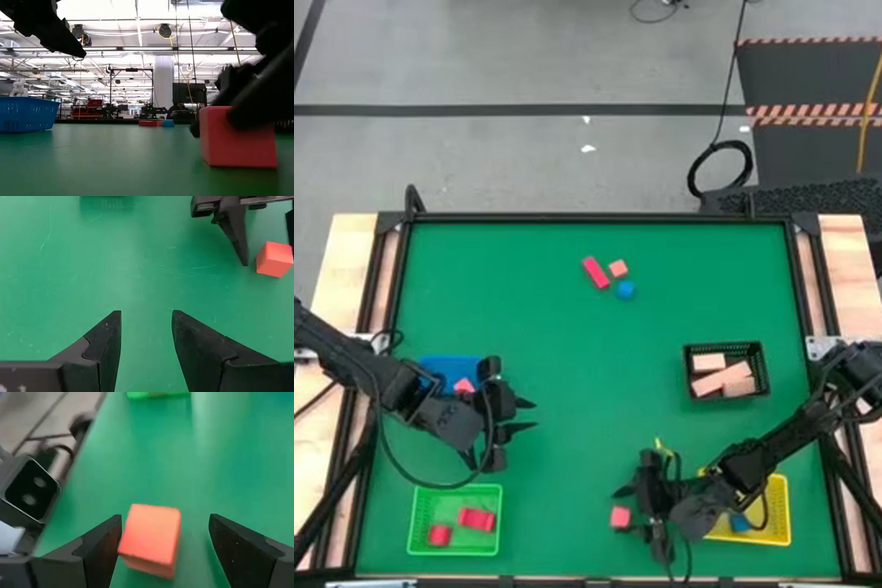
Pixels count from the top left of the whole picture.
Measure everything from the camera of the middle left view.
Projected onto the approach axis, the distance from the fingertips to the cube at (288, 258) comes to 0.14 meters.
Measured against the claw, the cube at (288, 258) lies right.
